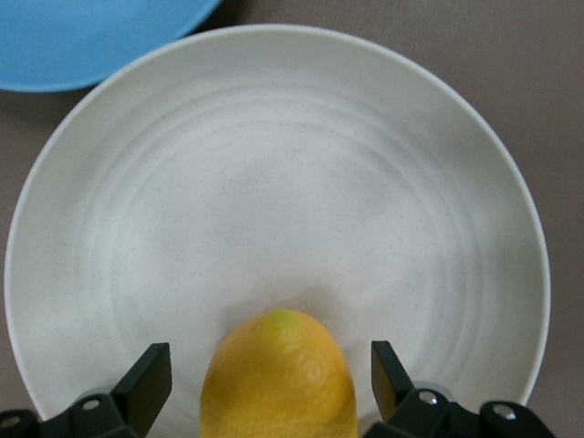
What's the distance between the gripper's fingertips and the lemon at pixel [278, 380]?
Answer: 4.0 centimetres.
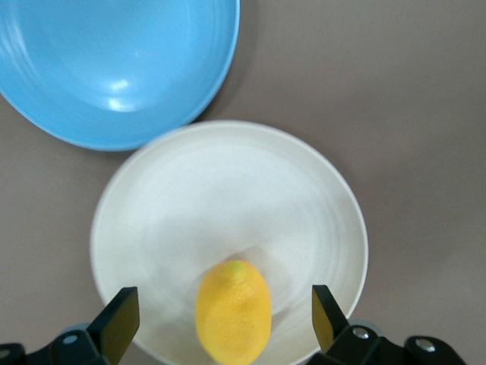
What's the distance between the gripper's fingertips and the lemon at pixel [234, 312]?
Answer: 6.0 centimetres.
